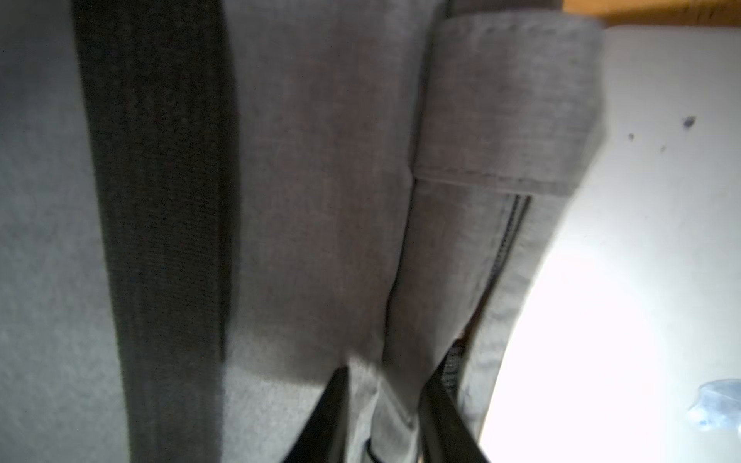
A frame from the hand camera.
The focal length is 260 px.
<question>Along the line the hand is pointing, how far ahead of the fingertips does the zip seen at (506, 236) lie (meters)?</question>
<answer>0.009 m</answer>
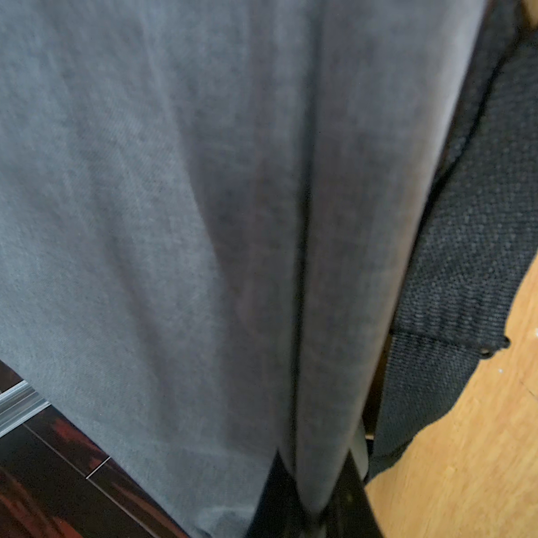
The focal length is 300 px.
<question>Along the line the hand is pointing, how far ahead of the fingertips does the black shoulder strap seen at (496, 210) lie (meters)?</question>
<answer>0.009 m</answer>
